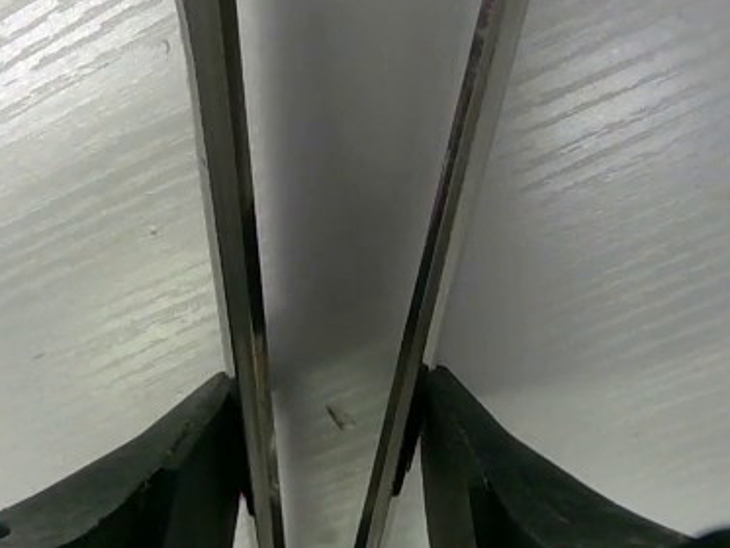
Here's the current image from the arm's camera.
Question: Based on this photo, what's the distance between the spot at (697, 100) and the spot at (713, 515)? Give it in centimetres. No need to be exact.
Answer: That's roughly 9 cm.

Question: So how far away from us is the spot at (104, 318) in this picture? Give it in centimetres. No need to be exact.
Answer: Roughly 15 cm from the viewpoint.

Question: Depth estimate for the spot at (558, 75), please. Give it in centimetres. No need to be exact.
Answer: Estimated at 12 cm.

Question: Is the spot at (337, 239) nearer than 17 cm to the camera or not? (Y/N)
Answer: Y

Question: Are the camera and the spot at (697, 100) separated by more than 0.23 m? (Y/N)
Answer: N

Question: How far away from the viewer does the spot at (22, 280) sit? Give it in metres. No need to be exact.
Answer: 0.14 m.

